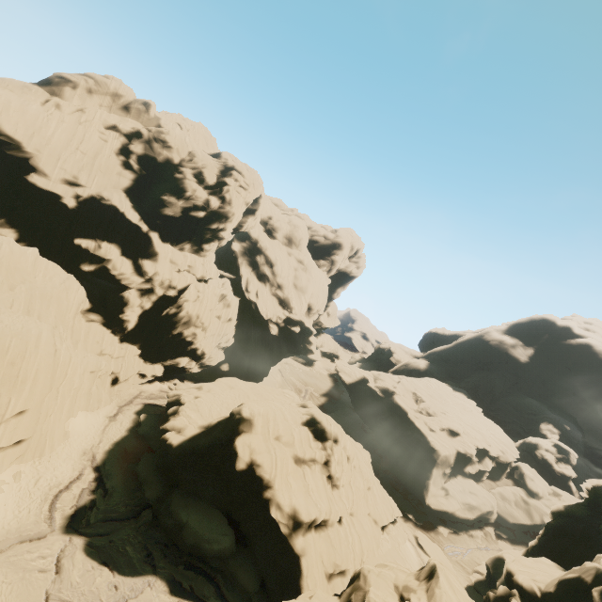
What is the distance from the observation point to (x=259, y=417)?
2689cm

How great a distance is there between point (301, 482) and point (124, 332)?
30.5 metres

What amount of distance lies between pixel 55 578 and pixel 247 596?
12.9m

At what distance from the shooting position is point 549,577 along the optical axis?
72.5 ft

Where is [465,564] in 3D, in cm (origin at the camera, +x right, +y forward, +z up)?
(2098, 3847, -3372)

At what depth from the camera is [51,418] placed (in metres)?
27.6

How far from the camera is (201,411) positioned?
3238 centimetres

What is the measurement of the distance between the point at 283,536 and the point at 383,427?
39677 mm

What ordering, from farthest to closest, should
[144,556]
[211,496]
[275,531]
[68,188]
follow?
[68,188], [211,496], [275,531], [144,556]

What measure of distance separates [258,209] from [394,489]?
5455 cm

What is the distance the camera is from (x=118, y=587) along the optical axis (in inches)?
778

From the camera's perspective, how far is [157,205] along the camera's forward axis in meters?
44.3

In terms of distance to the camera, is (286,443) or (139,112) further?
(139,112)

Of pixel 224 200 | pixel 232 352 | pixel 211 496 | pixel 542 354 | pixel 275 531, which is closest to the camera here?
pixel 275 531

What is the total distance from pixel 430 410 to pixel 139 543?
5058 centimetres

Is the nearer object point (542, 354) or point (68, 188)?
point (68, 188)

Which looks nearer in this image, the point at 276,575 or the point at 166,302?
the point at 276,575

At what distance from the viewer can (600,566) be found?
18.7 meters

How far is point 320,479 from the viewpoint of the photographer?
27.3 metres

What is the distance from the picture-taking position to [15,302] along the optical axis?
2761cm

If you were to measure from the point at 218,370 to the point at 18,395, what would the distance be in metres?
36.9

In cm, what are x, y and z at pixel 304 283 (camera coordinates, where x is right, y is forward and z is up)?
(79, 7225, 418)

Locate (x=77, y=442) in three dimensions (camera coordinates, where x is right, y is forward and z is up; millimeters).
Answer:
(-21848, 29438, -13845)
